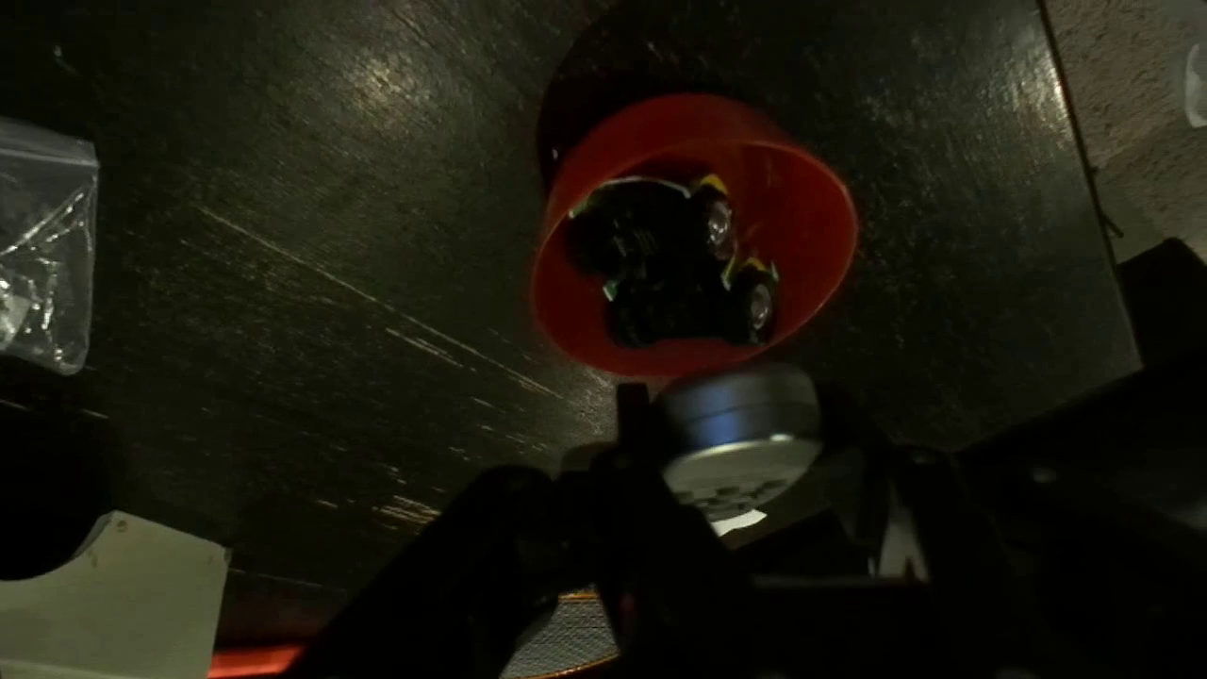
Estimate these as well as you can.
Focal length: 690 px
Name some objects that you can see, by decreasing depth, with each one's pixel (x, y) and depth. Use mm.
red object: [792, 211]; 263 mm
black toy car: [669, 261]; 241 mm
clear plastic bag: [49, 180]; 231 mm

